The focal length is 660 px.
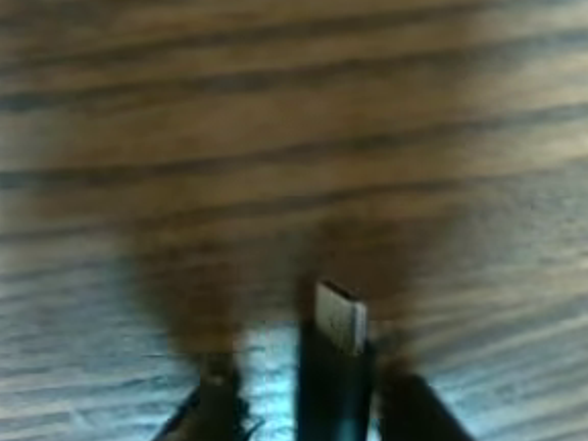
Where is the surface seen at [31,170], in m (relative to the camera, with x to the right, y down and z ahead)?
(-0.033, -0.006, 0.085)

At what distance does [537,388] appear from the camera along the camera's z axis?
0.100 metres

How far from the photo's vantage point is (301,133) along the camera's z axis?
8.3cm

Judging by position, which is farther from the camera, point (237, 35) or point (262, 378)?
point (262, 378)

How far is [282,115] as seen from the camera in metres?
0.082

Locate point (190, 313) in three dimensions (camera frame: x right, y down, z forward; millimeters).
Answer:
(-14, 13, 94)

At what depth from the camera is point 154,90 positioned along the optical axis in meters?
0.081

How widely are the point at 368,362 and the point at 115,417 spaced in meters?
0.038

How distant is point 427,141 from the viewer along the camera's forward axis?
0.084 meters

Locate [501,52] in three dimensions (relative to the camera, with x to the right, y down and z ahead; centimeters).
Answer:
(2.6, -2.1, 7.9)

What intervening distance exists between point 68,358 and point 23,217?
22mm

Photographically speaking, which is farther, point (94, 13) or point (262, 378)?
point (262, 378)

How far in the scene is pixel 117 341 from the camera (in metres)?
0.096

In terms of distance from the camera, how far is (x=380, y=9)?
0.077m

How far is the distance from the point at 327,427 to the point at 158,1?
0.063 metres

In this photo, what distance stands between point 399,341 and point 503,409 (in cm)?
2.1

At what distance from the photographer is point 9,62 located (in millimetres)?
79

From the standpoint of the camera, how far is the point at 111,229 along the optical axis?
0.290ft

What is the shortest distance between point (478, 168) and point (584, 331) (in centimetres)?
3.1

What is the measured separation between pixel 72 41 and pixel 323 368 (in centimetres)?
5.5
